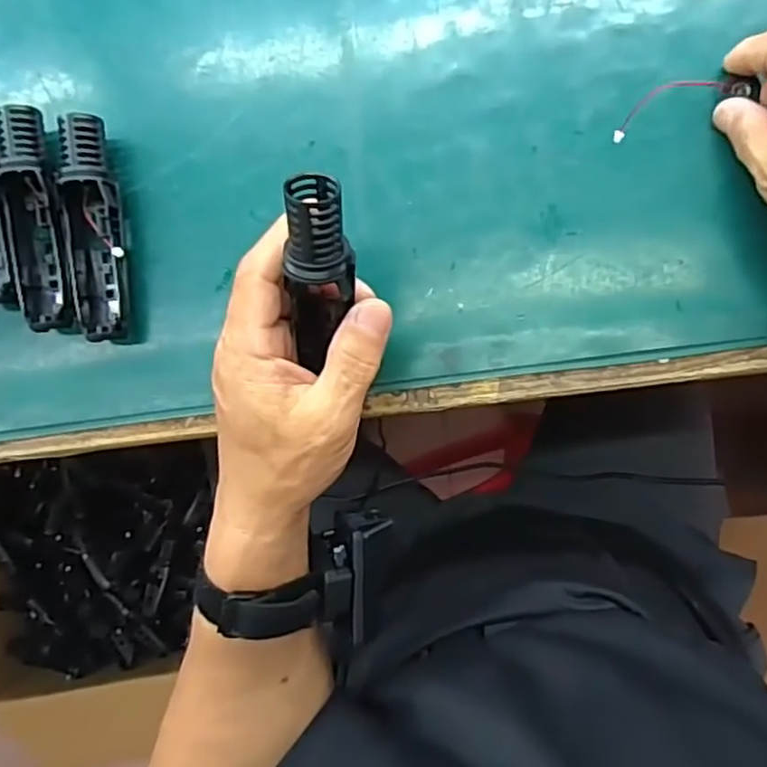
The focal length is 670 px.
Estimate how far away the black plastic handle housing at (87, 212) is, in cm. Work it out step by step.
Edge pixels: (76, 111), (109, 340)
Actual span ≈ 13.0 cm
Span in the image = √((109 - 76)² + (340 - 111)²) = 231 px
Depth = focal length · actual span / span in the image = 670 · 13.0 / 231 = 37.7 cm
